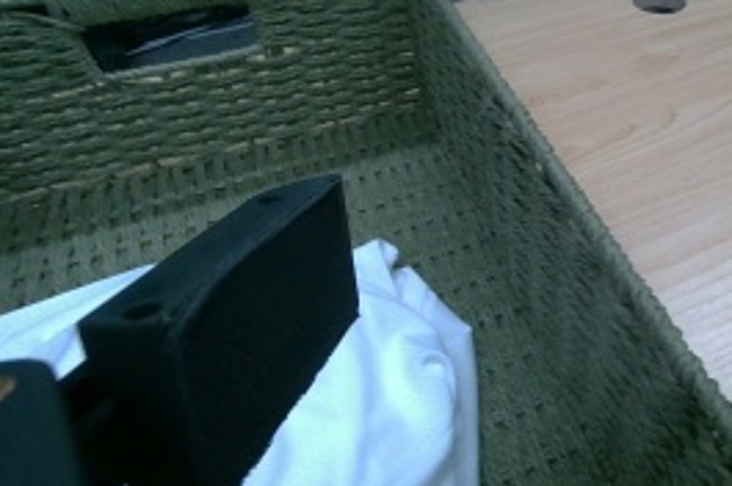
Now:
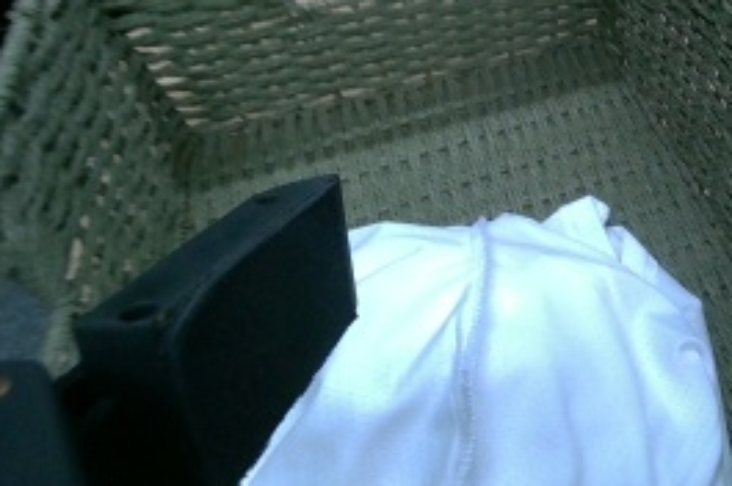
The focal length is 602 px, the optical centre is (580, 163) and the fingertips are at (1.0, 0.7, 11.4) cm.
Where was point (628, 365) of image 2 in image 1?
[363, 375]
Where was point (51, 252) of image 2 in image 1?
out of view
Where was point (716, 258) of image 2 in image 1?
[497, 291]
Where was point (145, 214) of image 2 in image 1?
out of view
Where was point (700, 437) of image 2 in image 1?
[427, 440]
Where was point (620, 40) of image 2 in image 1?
[432, 105]
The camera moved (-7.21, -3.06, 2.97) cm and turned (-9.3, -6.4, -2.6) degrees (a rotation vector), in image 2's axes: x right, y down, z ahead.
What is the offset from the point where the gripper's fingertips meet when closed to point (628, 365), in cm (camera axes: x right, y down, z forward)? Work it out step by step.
Match in image 1: (363, 375)
Lens distortion: small
Corrected for the turn = (363, 375) rotated by (9.3, 6.4, 2.6) degrees = (437, 257)
Disparity in x = 437 - 628 = -191 px
Pixels from centre = 437 - 580 = -143 px
Depth = (focal length * move right - pixels from centre * move ahead) / disparity = (602 * (-7.21) - (-143) * 2.97) / (-191) = (-4340.42 - (-424.71)) / (-191) = -3915.71 / (-191) = 20.5 cm
Right of the camera = (x - centre x) * depth / focal length = (628 - 580) * 20.5 / 602 = 1.6 cm
Down from the camera = (y - centre y) * depth / focal length = (365 - 163) * 20.5 / 602 = 6.9 cm
From the fingertips = (right, down, depth) - fingertips = (1.6, 6.9, 20.5) - (1.0, 0.7, 11.4) = (0.6, 6.2, 9.1) cm
Between the fingers? no
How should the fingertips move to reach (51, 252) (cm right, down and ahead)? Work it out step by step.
Match in image 1: out of view, so can't triangulate
Estimated depth: about 20.0 cm
Right of the camera: about -17.8 cm
Down from the camera: about 3.0 cm
From the fingertips = (right, down, depth) - fingertips = (-17.8, 3.0, 20.0) - (1.0, 0.7, 11.4) = (-18.8, 2.3, 8.6) cm
Between the fingers? no
